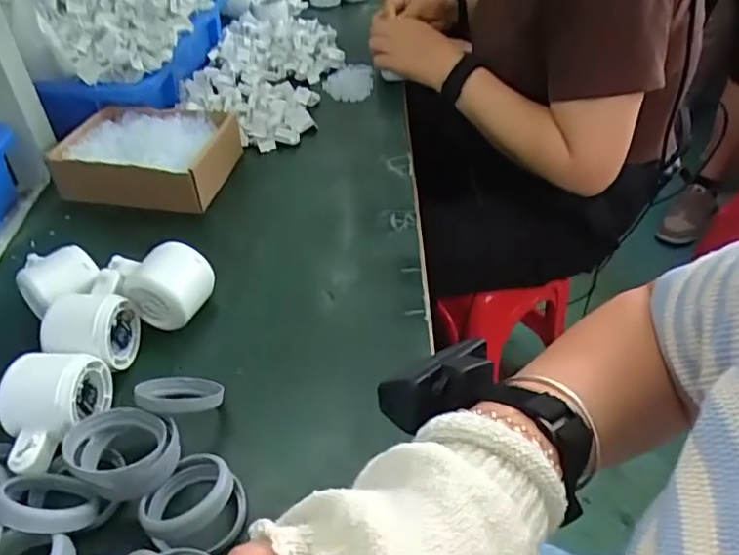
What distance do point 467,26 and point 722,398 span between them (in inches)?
34.13

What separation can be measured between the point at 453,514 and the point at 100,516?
25.2 cm

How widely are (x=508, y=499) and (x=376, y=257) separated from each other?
13.28 inches

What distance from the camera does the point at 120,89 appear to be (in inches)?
27.71

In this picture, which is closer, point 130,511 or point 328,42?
point 130,511

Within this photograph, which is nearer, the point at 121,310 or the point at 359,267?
the point at 121,310

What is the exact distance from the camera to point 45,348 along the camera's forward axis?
42.6 centimetres

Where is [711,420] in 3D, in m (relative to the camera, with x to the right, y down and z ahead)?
(0.135, 0.057, 0.235)

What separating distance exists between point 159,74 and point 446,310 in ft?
1.803

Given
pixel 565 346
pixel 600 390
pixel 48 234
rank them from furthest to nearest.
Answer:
pixel 48 234 → pixel 565 346 → pixel 600 390

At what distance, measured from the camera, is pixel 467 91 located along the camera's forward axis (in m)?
0.738

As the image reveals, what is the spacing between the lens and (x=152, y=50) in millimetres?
712

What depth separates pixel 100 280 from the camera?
0.472 m

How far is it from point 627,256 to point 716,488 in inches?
62.80

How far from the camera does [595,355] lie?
325 mm

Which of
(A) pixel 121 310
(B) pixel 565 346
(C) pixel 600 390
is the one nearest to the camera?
(C) pixel 600 390

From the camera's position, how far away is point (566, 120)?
67.6 centimetres

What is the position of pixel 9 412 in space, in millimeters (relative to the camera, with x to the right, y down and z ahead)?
(-240, 90, 395)

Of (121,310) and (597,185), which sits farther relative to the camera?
(597,185)

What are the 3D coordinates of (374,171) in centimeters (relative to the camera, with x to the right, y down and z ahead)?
(0.5, -11.7, 65.6)

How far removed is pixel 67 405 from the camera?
0.385 m

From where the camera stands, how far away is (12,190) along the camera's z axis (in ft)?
2.122

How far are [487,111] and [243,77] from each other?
0.349 meters
